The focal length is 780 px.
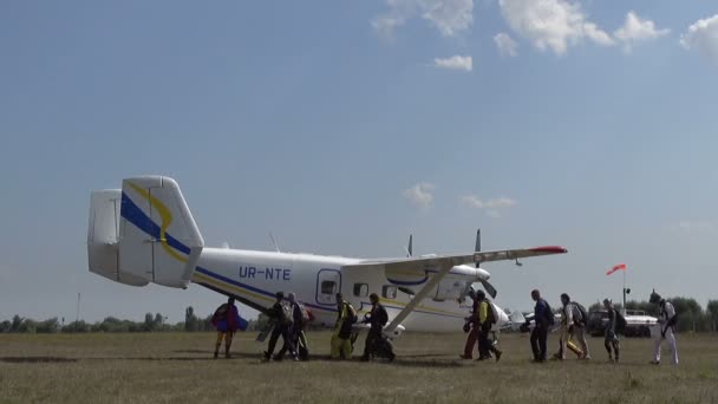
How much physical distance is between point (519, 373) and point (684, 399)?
4255 mm

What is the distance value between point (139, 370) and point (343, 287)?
8.47m

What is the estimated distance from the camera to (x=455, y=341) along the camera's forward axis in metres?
33.1

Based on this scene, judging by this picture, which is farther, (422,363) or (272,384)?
(422,363)

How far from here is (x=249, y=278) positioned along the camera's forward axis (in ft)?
71.1

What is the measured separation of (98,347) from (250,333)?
78.5 feet

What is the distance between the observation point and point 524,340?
125 feet

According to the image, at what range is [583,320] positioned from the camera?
21.1 metres

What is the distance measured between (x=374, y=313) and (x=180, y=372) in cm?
619

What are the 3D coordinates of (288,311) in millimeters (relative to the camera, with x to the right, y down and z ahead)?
(-1681, 2613, 18719)

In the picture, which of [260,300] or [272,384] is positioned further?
[260,300]

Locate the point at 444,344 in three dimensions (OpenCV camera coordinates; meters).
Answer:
(3.37, 5.60, 30.78)

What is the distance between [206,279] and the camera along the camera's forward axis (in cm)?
2144

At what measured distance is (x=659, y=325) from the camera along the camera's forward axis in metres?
19.6

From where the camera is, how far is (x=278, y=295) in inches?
738

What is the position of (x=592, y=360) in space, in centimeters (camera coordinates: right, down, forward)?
(628, 427, 2106)

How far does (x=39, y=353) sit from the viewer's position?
21.5 metres

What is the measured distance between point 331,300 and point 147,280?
554 centimetres

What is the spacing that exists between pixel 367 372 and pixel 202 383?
3.72m

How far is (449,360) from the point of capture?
20.2 m

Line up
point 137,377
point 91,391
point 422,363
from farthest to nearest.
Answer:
point 422,363 > point 137,377 > point 91,391

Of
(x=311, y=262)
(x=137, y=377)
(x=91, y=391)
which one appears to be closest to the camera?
(x=91, y=391)

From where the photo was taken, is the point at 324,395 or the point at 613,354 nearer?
the point at 324,395
